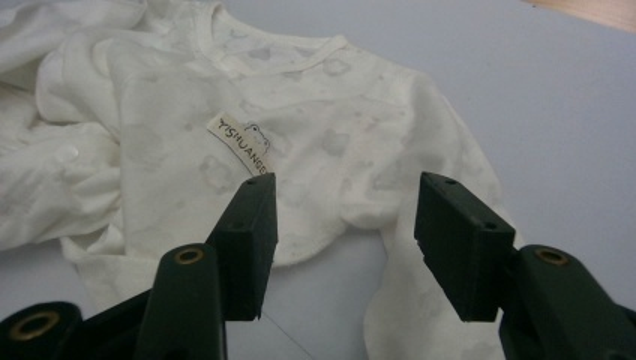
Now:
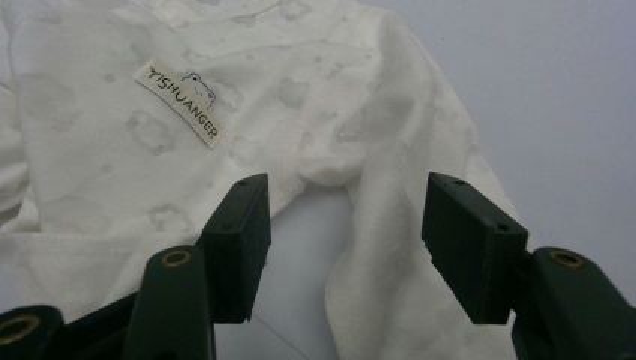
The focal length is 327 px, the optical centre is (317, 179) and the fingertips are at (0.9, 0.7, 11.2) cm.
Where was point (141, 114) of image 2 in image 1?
[211, 159]
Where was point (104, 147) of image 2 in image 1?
[180, 186]
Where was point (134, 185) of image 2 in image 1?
[201, 219]
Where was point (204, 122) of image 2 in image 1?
[260, 166]
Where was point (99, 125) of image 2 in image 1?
[179, 167]
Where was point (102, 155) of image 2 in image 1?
[179, 193]
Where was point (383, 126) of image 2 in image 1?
[415, 178]
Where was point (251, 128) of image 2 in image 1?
[297, 172]
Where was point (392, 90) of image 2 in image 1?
[424, 146]
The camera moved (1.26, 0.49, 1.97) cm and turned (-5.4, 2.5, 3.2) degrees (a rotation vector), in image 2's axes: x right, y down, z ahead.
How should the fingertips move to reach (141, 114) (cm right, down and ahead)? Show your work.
Match in image 1: (211, 159)
Lens distortion: small
With the camera's turn undone = (211, 159) rotated by (5.4, -2.5, -3.2) degrees = (192, 134)
Shift in x = 192 − 141 = 51 px
Pixels from centre = 192 − 317 = -125 px
Depth = (focal length × move right − pixels from centre × move ahead) ÷ shift = (327 × 1.26 − (-125) × 1.97) ÷ 51 = (412.02 − (-246.25)) ÷ 51 = 658.27 ÷ 51 = 12.9 cm
Right of the camera = (x − centre x) × depth ÷ focal length = (141 − 317) × 12.9 ÷ 327 = -6.9 cm
Down from the camera = (y − centre y) × depth ÷ focal length = (114 − 179) × 12.9 ÷ 327 = -2.6 cm
Offset = (right, down, depth) − fingertips = (-6.9, -2.6, 12.9) − (0.9, 0.7, 11.2) = (-7.8, -3.3, 1.7) cm
Between the fingers? no
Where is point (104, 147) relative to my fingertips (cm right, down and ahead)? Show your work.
Match in image 1: (180, 186)
Lens distortion: small
With the camera's turn undone = (180, 186) rotated by (5.4, -2.5, -3.2) degrees = (162, 163)
Shift in x = 162 − 104 = 58 px
Pixels from centre = 162 − 317 = -155 px
Depth = (focal length × move right − pixels from centre × move ahead) ÷ shift = (327 × 1.26 − (-155) × 1.97) ÷ 58 = (412.02 − (-305.35)) ÷ 58 = 717.37 ÷ 58 = 12.4 cm
Right of the camera = (x − centre x) × depth ÷ focal length = (104 − 317) × 12.4 ÷ 327 = -8.1 cm
Down from the camera = (y − centre y) × depth ÷ focal length = (147 − 179) × 12.4 ÷ 327 = -1.2 cm
Offset = (right, down, depth) − fingertips = (-8.1, -1.2, 12.4) − (0.9, 0.7, 11.2) = (-9.0, -1.9, 1.2) cm
Between the fingers? no
